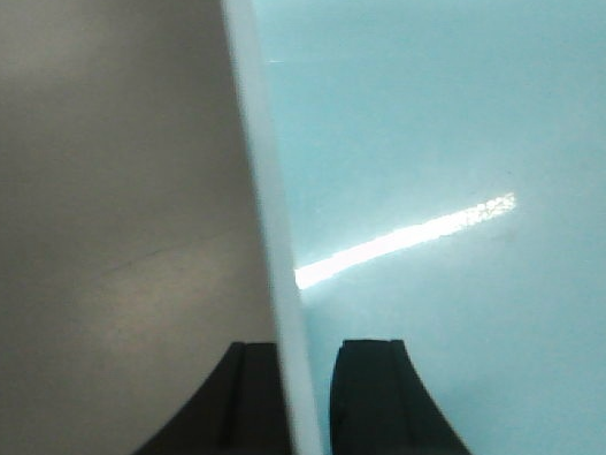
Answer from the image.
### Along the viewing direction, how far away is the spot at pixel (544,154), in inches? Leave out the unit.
8.0

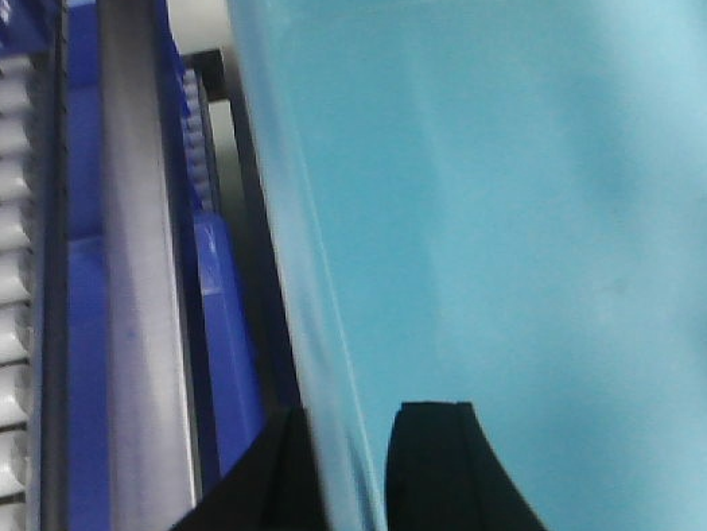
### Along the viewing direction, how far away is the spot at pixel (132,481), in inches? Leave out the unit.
11.1

